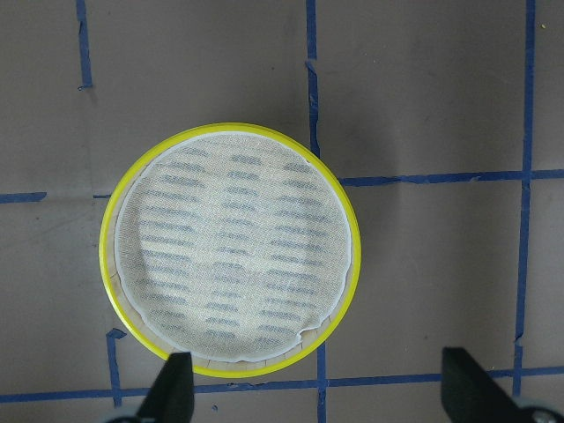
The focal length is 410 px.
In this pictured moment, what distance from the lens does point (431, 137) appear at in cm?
45.2

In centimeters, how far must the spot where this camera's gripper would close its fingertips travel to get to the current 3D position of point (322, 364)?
35.0

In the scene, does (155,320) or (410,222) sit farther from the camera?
(410,222)

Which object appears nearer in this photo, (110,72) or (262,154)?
(262,154)

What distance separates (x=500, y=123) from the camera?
451mm

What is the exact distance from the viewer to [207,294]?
38.1cm

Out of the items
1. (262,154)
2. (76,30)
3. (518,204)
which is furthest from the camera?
(518,204)

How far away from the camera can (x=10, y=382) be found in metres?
0.485

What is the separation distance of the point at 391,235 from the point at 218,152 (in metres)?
0.223

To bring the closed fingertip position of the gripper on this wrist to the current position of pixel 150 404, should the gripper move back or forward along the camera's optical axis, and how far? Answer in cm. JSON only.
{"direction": "back", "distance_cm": 4.7}

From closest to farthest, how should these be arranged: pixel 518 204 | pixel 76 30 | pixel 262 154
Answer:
pixel 262 154, pixel 76 30, pixel 518 204

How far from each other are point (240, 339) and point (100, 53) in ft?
1.088

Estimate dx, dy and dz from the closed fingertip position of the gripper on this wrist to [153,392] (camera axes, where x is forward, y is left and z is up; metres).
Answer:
(-0.042, 0.049, 0.005)

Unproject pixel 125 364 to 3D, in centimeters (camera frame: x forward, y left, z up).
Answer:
(48.3, 18.7, -18.0)

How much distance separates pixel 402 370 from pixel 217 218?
0.972 ft

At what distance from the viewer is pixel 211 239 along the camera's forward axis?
0.375 metres

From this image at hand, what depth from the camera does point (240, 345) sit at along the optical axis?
387 mm

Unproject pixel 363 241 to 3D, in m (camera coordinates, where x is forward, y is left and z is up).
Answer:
(0.466, -0.091, -0.034)

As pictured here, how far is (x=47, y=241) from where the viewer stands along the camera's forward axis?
1.517 ft

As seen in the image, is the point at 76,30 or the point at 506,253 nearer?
the point at 76,30

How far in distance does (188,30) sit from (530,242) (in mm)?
448

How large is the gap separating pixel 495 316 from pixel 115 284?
1.375 feet

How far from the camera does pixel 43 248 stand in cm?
46.3

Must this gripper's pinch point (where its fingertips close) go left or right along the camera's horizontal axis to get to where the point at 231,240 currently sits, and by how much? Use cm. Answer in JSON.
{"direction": "left", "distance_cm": 6.0}

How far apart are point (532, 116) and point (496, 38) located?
0.094 m

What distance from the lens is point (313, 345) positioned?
357mm

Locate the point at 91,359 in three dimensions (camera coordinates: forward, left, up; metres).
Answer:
(0.482, 0.227, -0.175)
